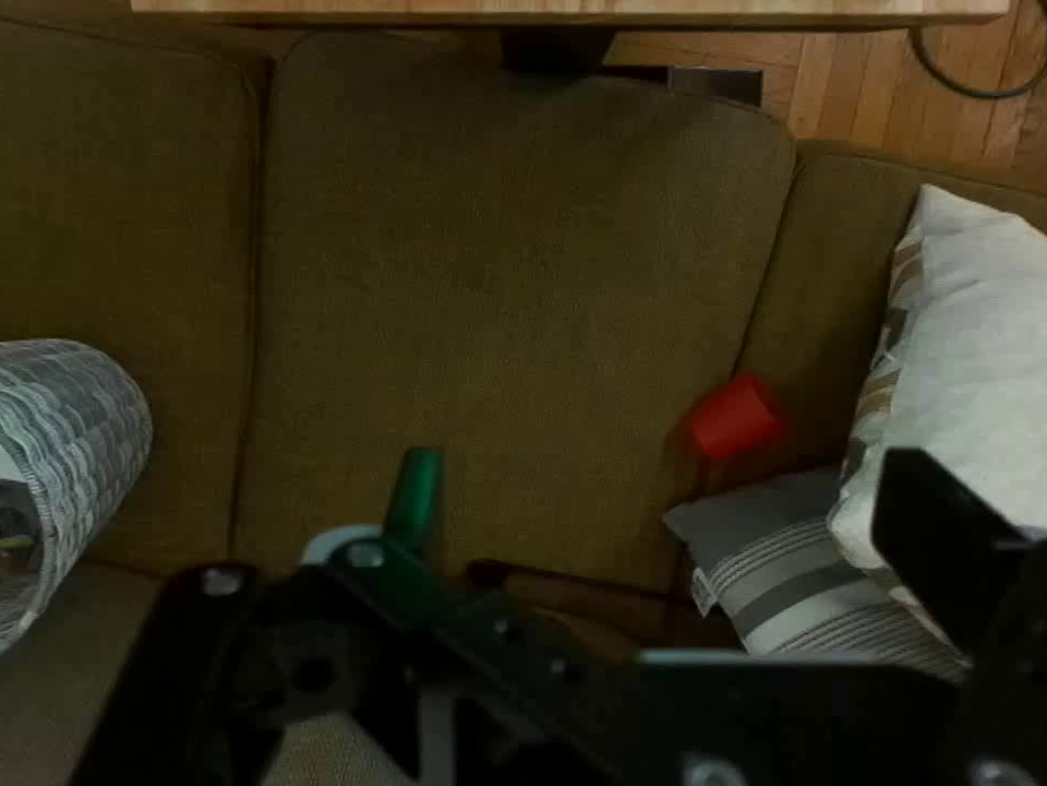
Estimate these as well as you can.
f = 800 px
Question: How far away does the red cup sit from the point where this was shot? In mm, please.
Answer: 832 mm

Question: For a two-finger grasp, how wide is the red cup? In mm, please.
Answer: 89 mm

Question: How long would a straight line from the red cup at (735, 418) to the white pillow at (1031, 380) be? In mm, please.
Answer: 260 mm

